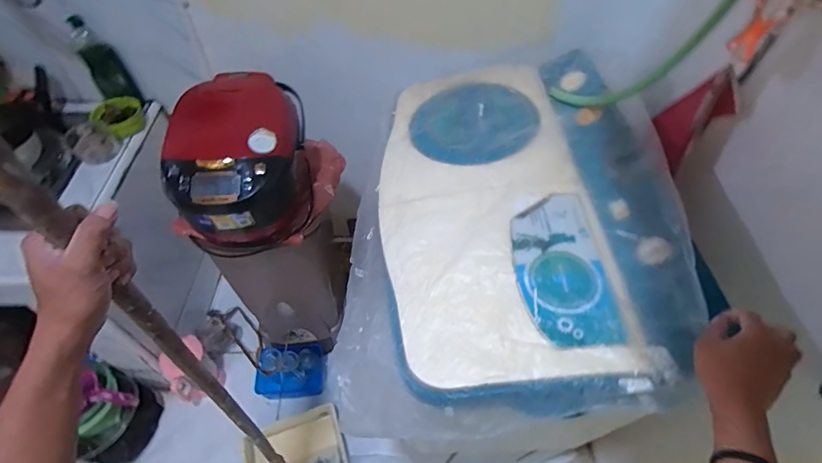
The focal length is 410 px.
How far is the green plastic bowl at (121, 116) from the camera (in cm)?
112.6
